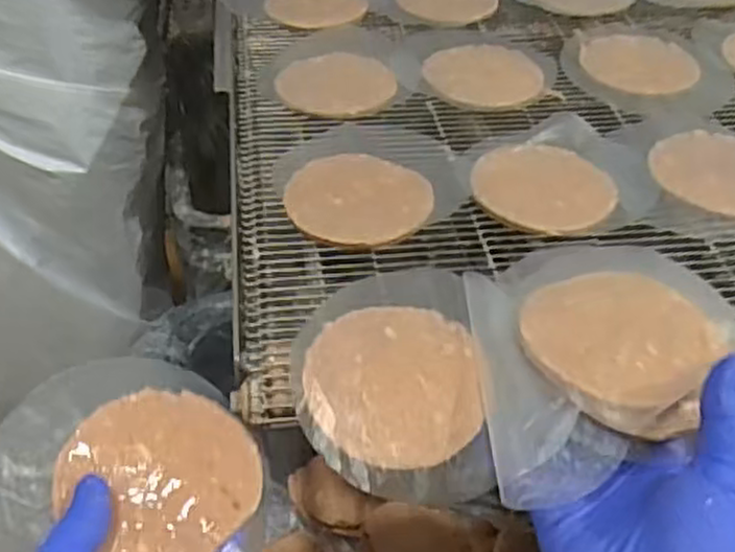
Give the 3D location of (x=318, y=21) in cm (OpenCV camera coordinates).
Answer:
(-4.0, -21.1, 64.0)

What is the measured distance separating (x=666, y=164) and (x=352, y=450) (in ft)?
0.943

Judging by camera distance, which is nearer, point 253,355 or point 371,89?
point 253,355

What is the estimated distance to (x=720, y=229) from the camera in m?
0.454

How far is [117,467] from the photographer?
0.325 meters

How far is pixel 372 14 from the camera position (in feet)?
2.126

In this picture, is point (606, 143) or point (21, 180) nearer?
point (606, 143)

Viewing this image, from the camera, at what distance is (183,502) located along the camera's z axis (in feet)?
1.075

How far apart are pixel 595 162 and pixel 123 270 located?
514 mm

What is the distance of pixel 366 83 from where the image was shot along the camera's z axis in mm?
558

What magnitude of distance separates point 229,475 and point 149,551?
0.045 m

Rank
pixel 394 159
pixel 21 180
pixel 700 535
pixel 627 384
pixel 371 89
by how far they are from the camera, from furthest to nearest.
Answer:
pixel 21 180 > pixel 371 89 > pixel 394 159 > pixel 627 384 > pixel 700 535

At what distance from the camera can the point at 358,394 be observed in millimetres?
353

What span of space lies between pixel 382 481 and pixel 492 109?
30.5cm

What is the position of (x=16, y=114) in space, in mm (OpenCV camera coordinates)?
(-316, -145, 687)

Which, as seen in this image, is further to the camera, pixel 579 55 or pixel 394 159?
pixel 579 55

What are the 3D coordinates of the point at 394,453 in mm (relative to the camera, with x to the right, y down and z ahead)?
(12, 78, 343)

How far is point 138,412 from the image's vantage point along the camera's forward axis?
0.343 m

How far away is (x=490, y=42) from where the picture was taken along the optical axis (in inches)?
24.16

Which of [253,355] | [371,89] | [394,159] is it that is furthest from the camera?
[371,89]

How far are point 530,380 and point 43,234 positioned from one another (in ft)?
1.962

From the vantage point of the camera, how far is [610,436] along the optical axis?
0.344 meters

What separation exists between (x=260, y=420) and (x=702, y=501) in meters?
0.191
